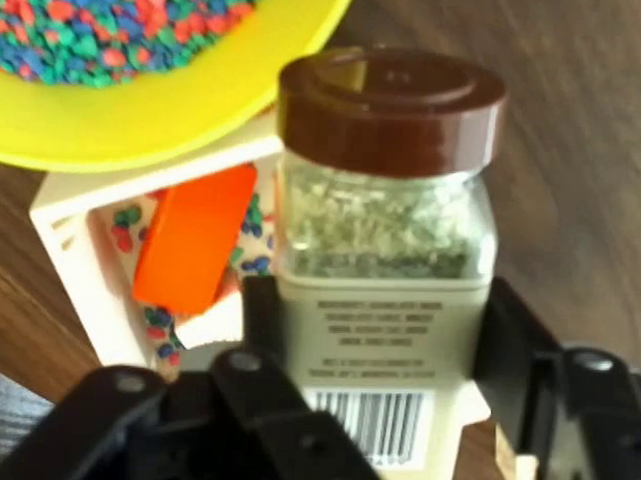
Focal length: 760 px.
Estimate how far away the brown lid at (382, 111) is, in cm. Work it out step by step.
Physical size: about 4.1 cm
Edges: (279, 105), (501, 119)
Size in pixels = sqrt((501 - 279)^2 + (119 - 105)^2) = 222 px
Depth = focal length * physical size / size in pixels = 760 * 4.1 / 222 = 14.0 cm
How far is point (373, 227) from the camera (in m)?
0.145
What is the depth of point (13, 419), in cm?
116.4
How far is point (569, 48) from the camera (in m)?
0.289
